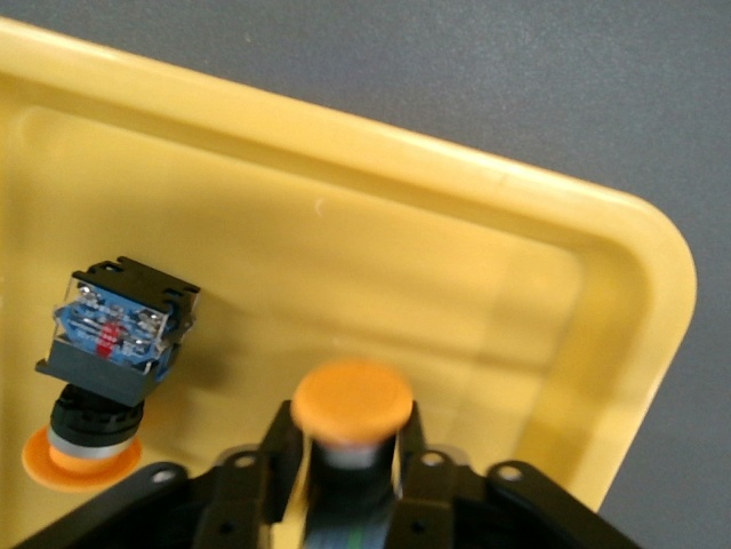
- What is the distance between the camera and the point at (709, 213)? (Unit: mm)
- 163 millimeters
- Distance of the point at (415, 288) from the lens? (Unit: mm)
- 170 millimeters
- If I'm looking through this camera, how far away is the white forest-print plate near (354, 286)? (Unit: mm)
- I don't see any white forest-print plate in this image.
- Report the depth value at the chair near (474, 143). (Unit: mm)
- No chair in view, so I can't say.
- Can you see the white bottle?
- no
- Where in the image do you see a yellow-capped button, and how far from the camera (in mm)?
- (351, 403), 131 millimeters
